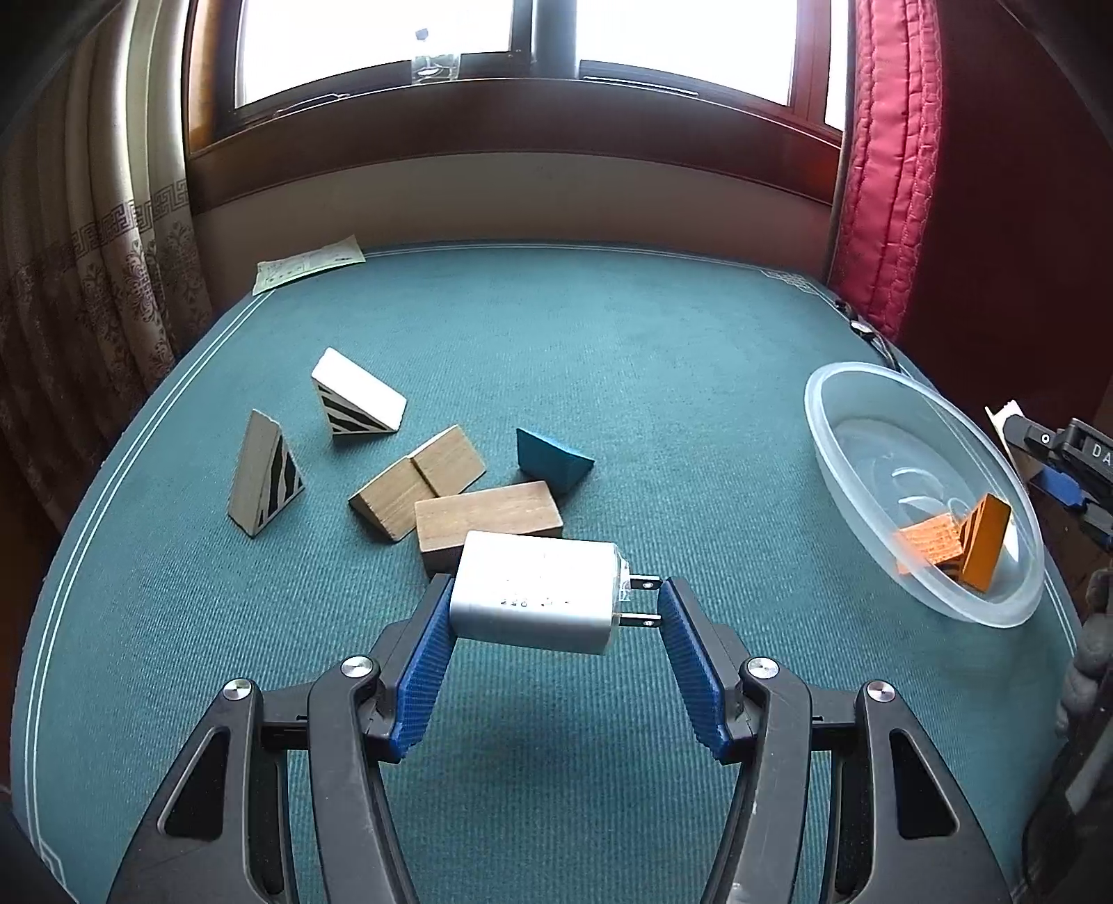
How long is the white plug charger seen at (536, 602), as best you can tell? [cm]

4.5 centimetres

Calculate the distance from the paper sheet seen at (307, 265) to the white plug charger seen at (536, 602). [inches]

20.6 inches

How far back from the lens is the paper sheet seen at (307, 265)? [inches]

16.5 inches

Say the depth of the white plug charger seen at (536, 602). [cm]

10.4 centimetres

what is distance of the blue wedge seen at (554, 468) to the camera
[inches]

7.8 inches

